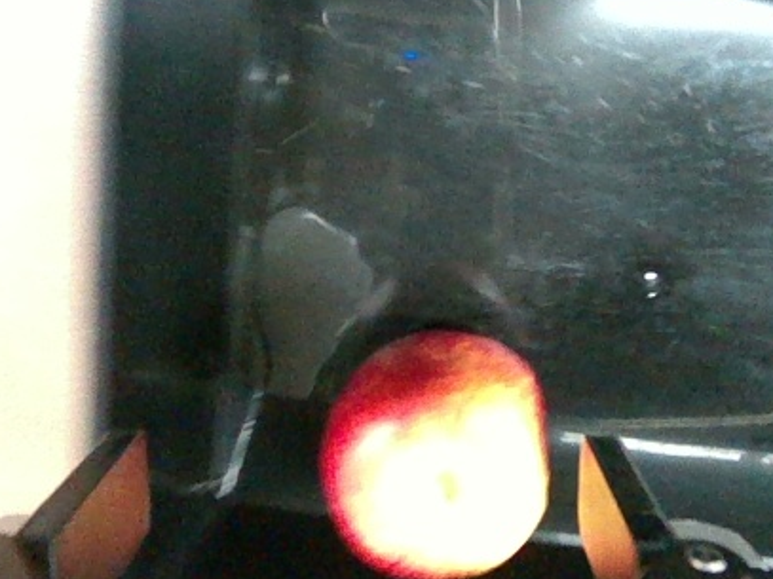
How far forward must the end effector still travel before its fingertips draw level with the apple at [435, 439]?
4.4 cm

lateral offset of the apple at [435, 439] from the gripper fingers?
1.7 cm right

